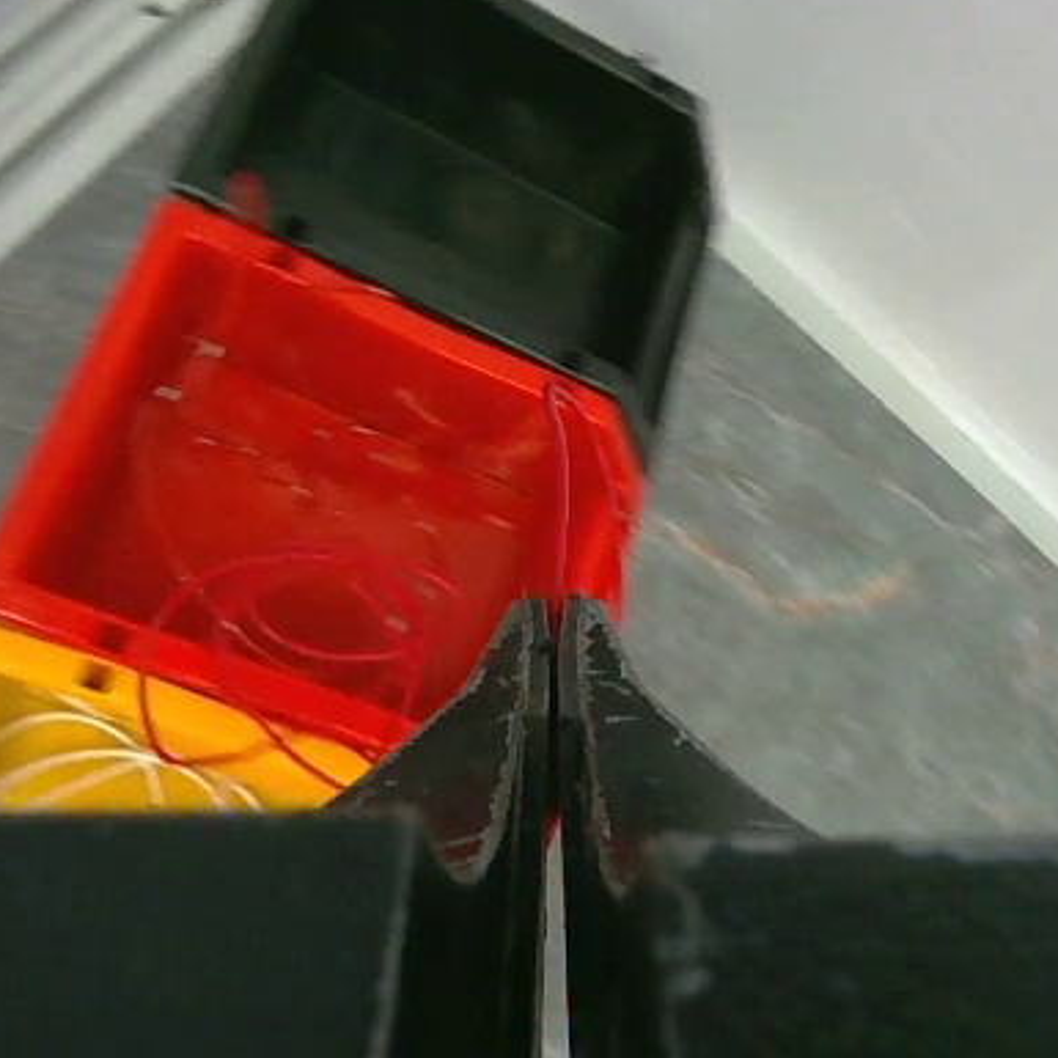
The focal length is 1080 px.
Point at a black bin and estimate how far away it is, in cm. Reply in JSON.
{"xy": [449, 144], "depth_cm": 41.7}
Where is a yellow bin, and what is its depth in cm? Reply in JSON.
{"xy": [15, 721], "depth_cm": 30.4}
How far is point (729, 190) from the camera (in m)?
0.47
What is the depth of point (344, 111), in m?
0.40
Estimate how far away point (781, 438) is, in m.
0.45
